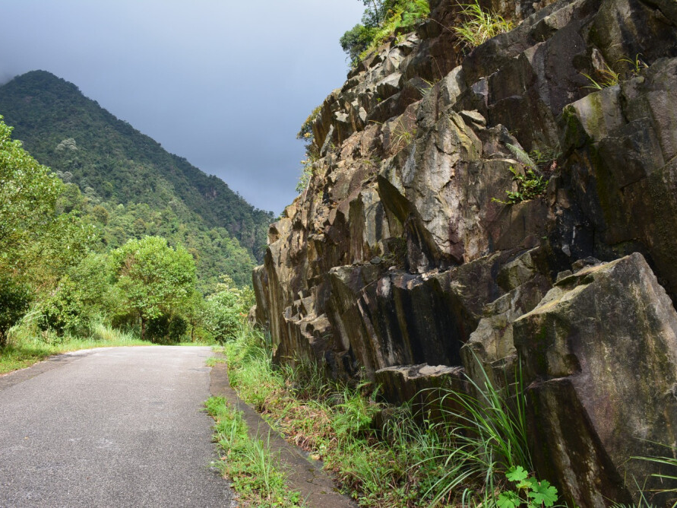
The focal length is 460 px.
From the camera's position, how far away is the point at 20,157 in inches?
452

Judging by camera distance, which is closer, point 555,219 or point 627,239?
point 627,239

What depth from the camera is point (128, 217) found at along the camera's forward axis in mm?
67211

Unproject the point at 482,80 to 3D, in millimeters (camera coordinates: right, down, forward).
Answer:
(1709, -2063, 5450)

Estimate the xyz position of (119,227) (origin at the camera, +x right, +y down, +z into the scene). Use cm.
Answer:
(-2931, -362, 6306)

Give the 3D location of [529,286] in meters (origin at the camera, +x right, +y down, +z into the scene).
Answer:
(1.50, 0.25, 3.59)

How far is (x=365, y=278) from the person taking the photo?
5.89m

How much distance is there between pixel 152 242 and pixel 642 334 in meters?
33.8

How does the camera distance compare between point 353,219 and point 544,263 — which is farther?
point 353,219

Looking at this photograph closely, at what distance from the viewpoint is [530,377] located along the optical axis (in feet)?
9.23

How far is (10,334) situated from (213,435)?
27.8 ft

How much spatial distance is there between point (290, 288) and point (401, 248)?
479 cm

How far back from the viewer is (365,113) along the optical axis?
391 inches

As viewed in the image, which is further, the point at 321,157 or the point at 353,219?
the point at 321,157

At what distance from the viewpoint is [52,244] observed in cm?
1222

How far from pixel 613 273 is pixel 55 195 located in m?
13.1

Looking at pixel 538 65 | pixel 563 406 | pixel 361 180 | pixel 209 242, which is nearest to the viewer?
pixel 563 406

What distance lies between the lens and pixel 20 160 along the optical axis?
1139 centimetres

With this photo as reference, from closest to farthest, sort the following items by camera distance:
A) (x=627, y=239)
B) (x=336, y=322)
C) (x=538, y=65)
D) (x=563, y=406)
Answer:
1. (x=563, y=406)
2. (x=627, y=239)
3. (x=538, y=65)
4. (x=336, y=322)

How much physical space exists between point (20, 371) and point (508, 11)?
1052 cm

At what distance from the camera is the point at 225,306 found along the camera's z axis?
27.0 meters

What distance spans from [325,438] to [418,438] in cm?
158

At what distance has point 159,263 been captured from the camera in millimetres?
31907
